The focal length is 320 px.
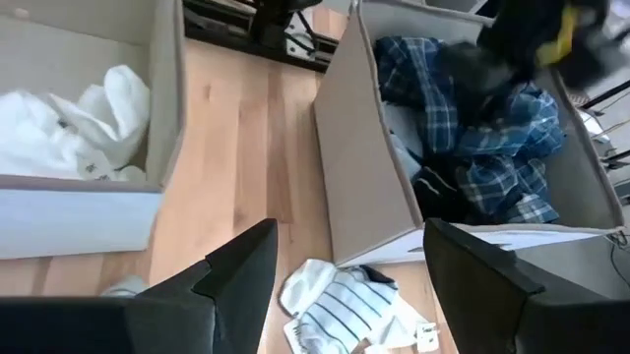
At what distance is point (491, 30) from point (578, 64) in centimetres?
7.7

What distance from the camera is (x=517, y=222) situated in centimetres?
36.5

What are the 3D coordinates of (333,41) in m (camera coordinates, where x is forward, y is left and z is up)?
(0.606, -0.030, 0.258)

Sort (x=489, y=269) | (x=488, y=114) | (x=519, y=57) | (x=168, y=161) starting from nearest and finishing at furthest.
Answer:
(x=489, y=269) → (x=168, y=161) → (x=519, y=57) → (x=488, y=114)

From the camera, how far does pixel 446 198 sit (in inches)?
15.18

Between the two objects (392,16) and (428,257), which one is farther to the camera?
(392,16)

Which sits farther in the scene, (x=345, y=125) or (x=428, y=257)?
(x=345, y=125)

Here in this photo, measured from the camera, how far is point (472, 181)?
0.377 metres

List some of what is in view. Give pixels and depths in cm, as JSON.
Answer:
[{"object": "blue-white striped garment", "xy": [339, 301], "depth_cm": 39.9}, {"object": "boxes", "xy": [352, 147], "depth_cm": 38.1}]

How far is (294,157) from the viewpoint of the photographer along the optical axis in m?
0.485

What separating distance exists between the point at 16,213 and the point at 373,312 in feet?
1.173

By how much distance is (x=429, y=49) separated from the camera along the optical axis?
1.271 ft

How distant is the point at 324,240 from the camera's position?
0.451m

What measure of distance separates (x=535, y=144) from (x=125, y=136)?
1.517ft

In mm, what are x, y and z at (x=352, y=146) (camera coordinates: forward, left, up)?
(381, -42, 38)

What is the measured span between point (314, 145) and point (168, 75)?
276 mm

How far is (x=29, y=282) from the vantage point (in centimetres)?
30.1

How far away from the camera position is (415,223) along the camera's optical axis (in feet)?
0.888
